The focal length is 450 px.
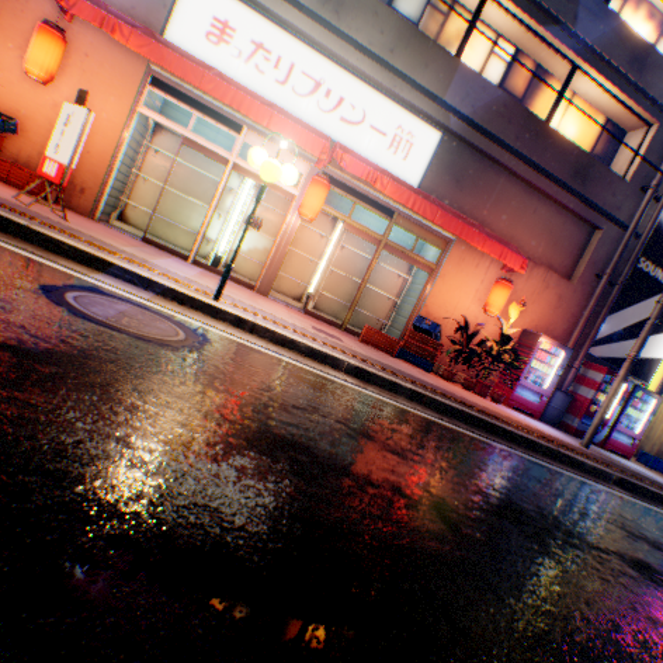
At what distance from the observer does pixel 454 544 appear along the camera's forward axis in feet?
8.26

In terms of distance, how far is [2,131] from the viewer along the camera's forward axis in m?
8.82

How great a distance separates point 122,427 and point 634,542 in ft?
16.4

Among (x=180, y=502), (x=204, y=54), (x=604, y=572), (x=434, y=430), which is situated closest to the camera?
(x=180, y=502)

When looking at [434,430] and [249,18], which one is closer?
[434,430]

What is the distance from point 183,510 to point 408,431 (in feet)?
10.9

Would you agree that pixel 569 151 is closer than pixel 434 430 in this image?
No

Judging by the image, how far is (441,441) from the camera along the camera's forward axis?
501cm

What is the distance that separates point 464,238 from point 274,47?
5711 millimetres

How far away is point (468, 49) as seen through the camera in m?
11.4

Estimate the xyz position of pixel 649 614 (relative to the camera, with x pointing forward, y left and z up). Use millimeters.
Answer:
(2711, -2105, -1874)

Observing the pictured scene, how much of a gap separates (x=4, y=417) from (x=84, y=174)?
30.0ft

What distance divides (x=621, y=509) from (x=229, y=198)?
10687mm

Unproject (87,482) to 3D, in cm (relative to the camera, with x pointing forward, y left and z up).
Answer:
(173, 91, -57)

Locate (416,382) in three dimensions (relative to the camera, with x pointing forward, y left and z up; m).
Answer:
(7.46, -1.45, -0.88)

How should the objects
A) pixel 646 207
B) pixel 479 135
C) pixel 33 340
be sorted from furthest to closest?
1. pixel 646 207
2. pixel 479 135
3. pixel 33 340

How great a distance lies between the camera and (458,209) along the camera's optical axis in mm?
11336

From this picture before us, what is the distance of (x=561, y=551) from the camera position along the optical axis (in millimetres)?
3167

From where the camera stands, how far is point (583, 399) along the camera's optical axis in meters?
11.8

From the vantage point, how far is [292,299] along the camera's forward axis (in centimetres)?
1235

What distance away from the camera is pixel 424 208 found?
990 cm

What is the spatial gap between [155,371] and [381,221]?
10461mm

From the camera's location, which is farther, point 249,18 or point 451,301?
point 451,301
